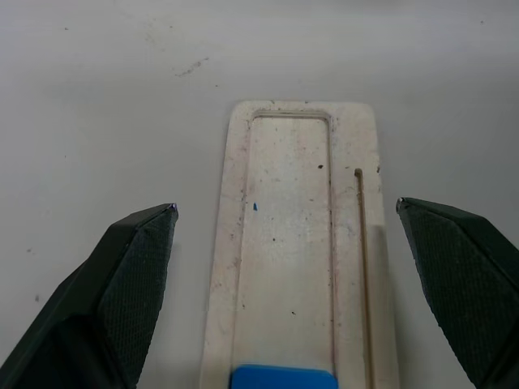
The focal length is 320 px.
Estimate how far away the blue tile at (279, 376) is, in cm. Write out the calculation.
Physical size ≈ 3.0 cm
Endpoints: (230, 376), (332, 376)
Size in pixels = 332 - 230 = 102 px
Distance from the camera = focal length × physical size / size in pixels = 320 × 3.0 / 102 = 9.4 cm
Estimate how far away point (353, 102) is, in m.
0.133
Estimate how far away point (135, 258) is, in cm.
7.1
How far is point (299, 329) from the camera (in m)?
0.103
